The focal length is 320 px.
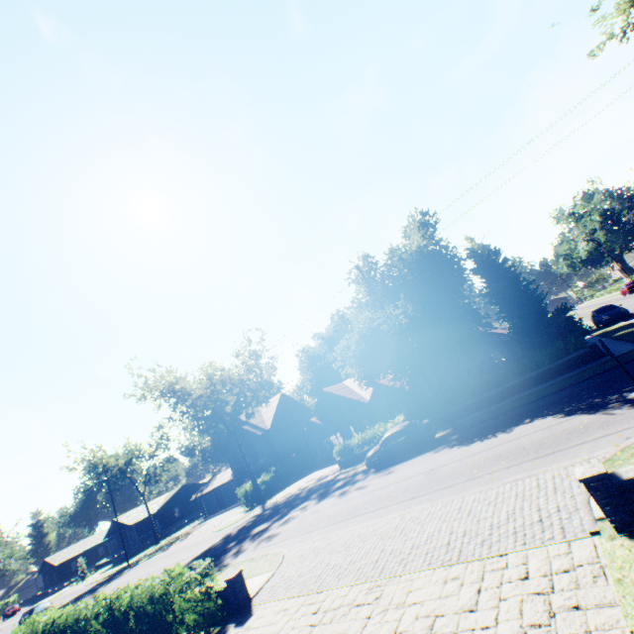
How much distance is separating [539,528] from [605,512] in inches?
59.7

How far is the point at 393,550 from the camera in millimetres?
8484

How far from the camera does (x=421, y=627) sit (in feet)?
17.9

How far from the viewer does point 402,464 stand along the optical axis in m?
17.6

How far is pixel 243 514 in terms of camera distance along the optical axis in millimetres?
30453

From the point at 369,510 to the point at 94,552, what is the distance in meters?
87.6

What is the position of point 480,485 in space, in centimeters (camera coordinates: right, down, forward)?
(498, 513, 962)

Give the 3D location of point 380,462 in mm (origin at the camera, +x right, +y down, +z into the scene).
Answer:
(3915, 8892, 19422)

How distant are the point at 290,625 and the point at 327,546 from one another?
3.85 meters

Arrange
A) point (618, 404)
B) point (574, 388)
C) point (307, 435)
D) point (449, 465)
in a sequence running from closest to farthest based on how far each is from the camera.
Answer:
1. point (618, 404)
2. point (449, 465)
3. point (574, 388)
4. point (307, 435)

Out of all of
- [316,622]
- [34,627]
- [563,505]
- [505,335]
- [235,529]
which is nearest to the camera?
[563,505]

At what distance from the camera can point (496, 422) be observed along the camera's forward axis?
52.3 feet

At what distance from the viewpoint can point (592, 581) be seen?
15.1 ft

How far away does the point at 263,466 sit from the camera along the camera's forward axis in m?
44.2

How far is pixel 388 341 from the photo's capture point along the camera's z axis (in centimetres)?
2369

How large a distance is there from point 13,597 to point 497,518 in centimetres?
12458

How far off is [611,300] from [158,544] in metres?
83.4

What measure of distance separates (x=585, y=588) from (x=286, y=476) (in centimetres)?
3671

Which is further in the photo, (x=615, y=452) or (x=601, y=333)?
(x=601, y=333)

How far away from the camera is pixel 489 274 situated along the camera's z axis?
74.5 ft

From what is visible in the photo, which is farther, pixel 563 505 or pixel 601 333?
pixel 601 333

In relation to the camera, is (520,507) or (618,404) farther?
(618,404)

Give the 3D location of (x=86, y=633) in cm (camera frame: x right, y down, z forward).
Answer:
(-917, 1260, 1262)
